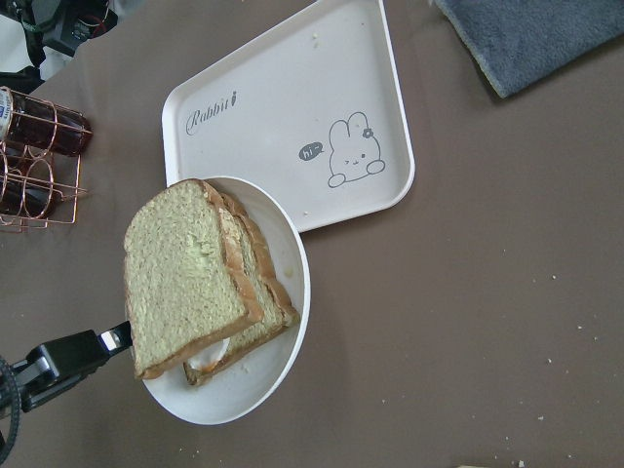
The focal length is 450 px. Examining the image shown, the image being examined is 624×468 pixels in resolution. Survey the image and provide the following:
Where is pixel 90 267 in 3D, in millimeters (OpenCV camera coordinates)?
(-324, 51, 654)

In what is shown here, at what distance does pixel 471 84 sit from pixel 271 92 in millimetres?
211

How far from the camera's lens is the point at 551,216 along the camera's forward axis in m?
0.321

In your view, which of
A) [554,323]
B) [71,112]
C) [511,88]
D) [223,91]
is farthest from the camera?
[71,112]

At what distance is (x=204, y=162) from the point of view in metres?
0.532

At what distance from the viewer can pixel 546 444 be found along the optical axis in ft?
1.018

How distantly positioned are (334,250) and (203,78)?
276mm

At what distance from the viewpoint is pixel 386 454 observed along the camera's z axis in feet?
1.230

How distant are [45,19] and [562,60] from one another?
82.5 cm

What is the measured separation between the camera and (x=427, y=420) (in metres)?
0.358

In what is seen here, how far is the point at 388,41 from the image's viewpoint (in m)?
0.395

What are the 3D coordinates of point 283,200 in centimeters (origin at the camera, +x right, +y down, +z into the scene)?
(-3.0, -3.3, 45.8)

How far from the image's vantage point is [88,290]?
0.651 meters

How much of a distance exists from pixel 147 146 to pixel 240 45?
18.9 cm

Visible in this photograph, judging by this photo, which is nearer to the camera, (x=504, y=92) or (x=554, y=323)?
(x=554, y=323)

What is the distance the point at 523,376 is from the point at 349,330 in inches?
5.68

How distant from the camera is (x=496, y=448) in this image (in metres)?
0.328

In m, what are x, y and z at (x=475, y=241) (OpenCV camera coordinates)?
(0.126, 0.007, 0.350)

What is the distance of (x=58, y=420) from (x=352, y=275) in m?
0.544

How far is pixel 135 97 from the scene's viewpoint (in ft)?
2.055

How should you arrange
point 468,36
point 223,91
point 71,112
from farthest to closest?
1. point 71,112
2. point 223,91
3. point 468,36

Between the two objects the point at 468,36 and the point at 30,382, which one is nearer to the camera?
the point at 30,382

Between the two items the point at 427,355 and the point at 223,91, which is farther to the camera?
the point at 223,91
